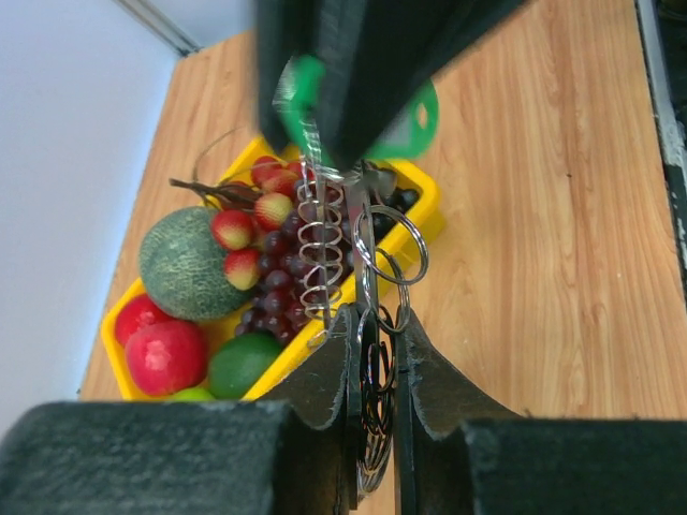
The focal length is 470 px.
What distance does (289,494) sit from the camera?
32 mm

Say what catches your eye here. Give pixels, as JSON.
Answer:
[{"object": "small silver metal keys", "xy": [320, 238]}, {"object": "thin metal keyring", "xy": [377, 370]}]

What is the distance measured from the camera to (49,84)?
2.286 feet

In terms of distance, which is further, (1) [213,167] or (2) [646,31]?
(1) [213,167]

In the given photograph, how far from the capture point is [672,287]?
30.8 cm

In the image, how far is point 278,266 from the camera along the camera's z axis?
0.406 m

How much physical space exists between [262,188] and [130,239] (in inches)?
13.92

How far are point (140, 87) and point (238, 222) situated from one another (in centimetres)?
53.0

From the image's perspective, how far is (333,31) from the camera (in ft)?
0.271

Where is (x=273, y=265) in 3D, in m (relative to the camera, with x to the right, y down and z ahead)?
(-0.059, 0.007, 0.405)

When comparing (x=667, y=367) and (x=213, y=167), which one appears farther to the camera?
(x=213, y=167)

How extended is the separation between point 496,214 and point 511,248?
37 millimetres

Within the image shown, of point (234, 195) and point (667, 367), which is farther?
point (234, 195)

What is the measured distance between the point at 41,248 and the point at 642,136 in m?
0.723

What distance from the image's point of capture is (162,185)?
0.734 meters

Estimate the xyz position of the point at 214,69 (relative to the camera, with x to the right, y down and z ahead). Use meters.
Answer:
(-0.208, -0.306, 0.775)

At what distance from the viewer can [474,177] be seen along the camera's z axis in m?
0.430

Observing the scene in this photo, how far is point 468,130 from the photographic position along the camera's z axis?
1.489ft
